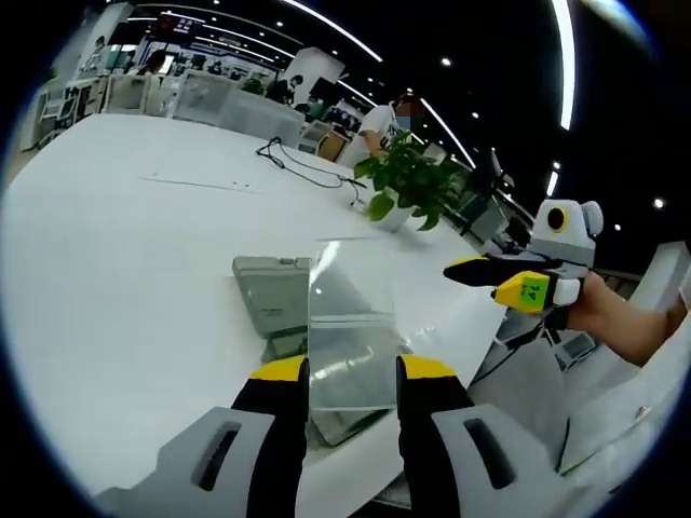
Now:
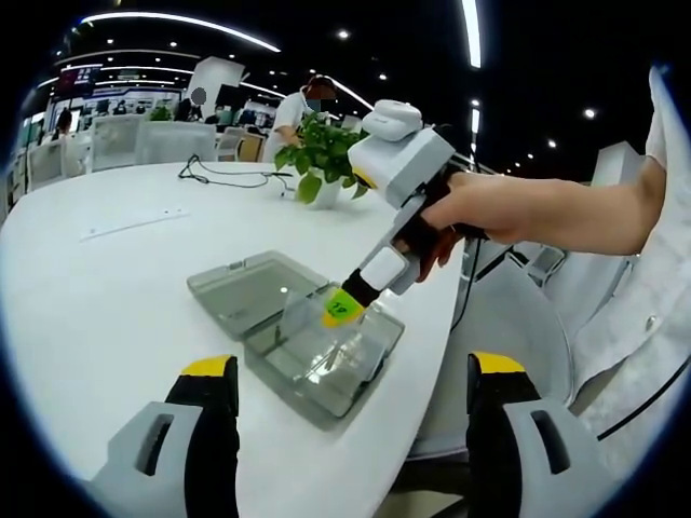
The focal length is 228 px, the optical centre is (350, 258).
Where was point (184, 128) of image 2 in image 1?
[272, 107]
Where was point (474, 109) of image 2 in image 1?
[554, 171]
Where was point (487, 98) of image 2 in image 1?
[566, 164]
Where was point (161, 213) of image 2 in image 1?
[228, 182]
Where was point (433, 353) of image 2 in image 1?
hidden
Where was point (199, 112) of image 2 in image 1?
[292, 97]
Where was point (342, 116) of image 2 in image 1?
[428, 142]
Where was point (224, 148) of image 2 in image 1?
[307, 138]
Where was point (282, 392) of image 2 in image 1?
hidden
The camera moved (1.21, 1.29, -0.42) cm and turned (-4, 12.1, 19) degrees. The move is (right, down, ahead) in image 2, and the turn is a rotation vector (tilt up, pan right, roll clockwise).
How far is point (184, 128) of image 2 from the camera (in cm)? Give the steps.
Same point in image 1: (272, 107)
Lens distortion: too large to triangulate
Depth ≈ 75.1 cm
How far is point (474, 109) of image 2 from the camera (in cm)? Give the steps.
Same point in image 1: (554, 171)
Lens distortion: too large to triangulate
Depth ≈ 320.7 cm
